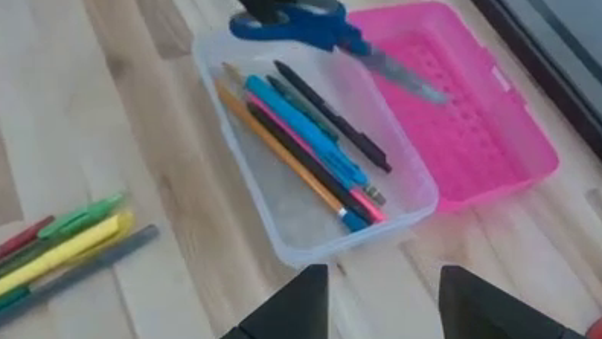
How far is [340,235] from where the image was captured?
1.242ft

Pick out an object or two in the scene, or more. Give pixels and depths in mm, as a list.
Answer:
- blue-handled scissors [301,25]: 345 mm

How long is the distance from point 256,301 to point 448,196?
7.30 inches

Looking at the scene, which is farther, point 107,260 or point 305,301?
point 107,260

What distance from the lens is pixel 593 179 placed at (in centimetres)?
45.7

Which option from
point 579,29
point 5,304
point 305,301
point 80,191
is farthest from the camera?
point 579,29

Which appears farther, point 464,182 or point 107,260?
point 464,182

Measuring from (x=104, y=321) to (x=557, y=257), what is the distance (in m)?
0.354

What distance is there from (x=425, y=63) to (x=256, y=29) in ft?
0.690

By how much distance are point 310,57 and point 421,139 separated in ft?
0.426

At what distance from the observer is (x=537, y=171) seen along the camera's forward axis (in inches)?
16.91

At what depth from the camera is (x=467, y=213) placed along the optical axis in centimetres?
41.2

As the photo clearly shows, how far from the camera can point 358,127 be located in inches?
17.12

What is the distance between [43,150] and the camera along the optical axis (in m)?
0.381

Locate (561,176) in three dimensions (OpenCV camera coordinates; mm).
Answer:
(248, 6, 452)

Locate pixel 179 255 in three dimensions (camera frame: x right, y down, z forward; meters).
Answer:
(-0.085, 0.061, 0.352)

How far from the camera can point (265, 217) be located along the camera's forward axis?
0.366 meters

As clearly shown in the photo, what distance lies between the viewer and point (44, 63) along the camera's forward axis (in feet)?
1.392
